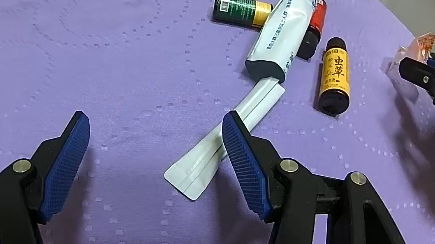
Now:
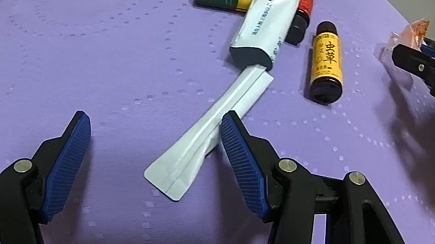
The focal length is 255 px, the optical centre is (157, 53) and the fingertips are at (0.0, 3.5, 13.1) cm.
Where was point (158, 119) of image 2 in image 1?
[176, 125]
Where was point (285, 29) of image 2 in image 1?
[298, 44]
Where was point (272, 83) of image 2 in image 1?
[284, 94]
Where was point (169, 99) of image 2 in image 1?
[187, 107]
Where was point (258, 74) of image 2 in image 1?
[271, 85]
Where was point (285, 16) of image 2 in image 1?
[298, 32]
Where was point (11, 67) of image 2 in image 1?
[35, 72]
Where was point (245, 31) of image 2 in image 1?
[260, 46]
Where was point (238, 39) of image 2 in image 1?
[253, 53]
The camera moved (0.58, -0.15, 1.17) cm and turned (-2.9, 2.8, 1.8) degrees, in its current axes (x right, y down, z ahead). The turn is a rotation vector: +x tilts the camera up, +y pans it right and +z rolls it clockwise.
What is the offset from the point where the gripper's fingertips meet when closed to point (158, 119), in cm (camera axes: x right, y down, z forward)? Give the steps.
Same point in image 1: (176, 125)
Lens distortion: small
Corrected for the turn = (176, 125) rotated by (2.9, -2.8, -1.8) degrees = (165, 111)
Parallax in y = 111 - 119 = -8 px, too small to triangulate
Depth by eye: about 14.3 cm
Right of the camera = (x - centre x) * depth / focal length = (158 - 157) * 14.3 / 255 = 0.1 cm
Down from the camera = (y - centre y) * depth / focal length = (119 - 53) * 14.3 / 255 = 3.7 cm
From the fingertips = (right, down, depth) - fingertips = (0.1, 3.7, 14.3) - (0.0, 3.5, 13.1) = (0.1, 0.2, 1.2) cm
Is that point where the fingertips would close? maybe
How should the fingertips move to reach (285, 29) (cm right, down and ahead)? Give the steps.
Same point in image 1: (298, 44)
Lens distortion: too large to triangulate
Depth by eye: about 15.4 cm
Right of the camera: about 8.6 cm
Down from the camera: about -1.6 cm
From the fingertips = (right, down, depth) - fingertips = (8.6, -1.6, 15.4) - (0.0, 3.5, 13.1) = (8.6, -5.1, 2.3) cm
Is that point where the fingertips would close? no
